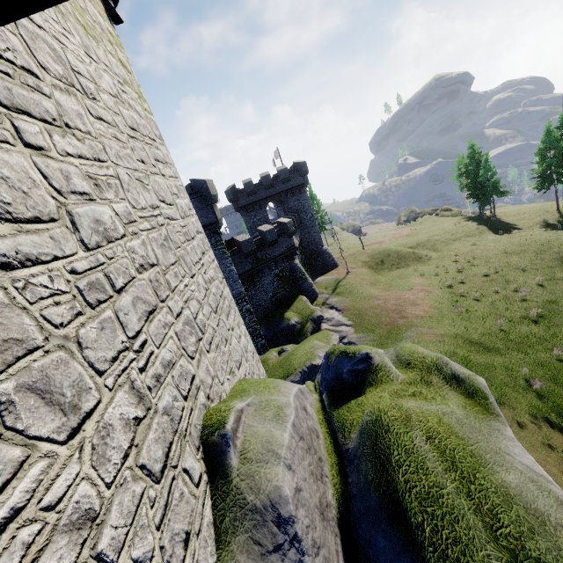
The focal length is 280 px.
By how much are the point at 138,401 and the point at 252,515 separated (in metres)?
1.79

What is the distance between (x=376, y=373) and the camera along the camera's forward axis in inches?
219

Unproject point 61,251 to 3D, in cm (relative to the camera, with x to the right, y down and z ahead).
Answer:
(-171, -24, 219)

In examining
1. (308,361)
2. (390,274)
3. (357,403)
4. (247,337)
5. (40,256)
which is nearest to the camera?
(40,256)

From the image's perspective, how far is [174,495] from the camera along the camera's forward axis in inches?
96.4

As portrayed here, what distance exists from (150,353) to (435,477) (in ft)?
11.5

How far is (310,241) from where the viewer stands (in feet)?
138

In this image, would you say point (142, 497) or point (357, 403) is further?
point (357, 403)

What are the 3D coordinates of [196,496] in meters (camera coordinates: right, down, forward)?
(-0.83, 2.11, 2.76)

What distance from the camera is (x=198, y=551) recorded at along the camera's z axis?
2490 mm

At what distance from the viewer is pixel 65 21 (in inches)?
149

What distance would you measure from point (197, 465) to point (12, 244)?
2624mm

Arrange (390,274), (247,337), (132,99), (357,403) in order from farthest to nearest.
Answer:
1. (390,274)
2. (247,337)
3. (132,99)
4. (357,403)

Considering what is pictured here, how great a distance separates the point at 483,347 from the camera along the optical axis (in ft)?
62.2

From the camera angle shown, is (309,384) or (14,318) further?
(309,384)

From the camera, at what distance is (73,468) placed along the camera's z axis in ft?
5.43

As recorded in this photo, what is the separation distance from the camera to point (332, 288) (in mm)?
34625

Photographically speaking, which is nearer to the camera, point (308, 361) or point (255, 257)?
point (308, 361)

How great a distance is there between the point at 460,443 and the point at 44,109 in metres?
6.12

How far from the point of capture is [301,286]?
33531 mm

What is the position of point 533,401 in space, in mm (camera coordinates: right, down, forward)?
(14325, 6825, 16000)

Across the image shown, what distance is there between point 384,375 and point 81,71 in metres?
6.80

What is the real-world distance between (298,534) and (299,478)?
529 millimetres
